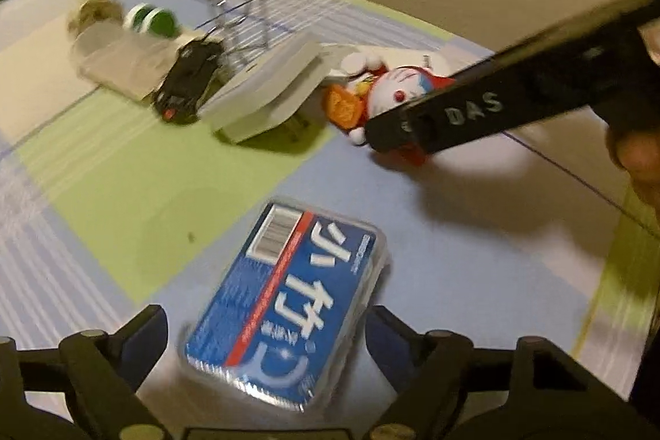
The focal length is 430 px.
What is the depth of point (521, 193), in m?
0.210
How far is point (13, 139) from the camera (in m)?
0.273
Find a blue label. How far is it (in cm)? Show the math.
Position in the image: (270, 325)
Endpoints: (227, 274), (343, 322)
Size in the image = √((343 − 227)² + (322 − 274)²) = 126 px
Real size ≈ 4.4 cm
Distance from the camera = focal length × real size / size in the image = 430 × 4.4 / 126 = 15.0 cm
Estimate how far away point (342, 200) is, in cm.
21.7
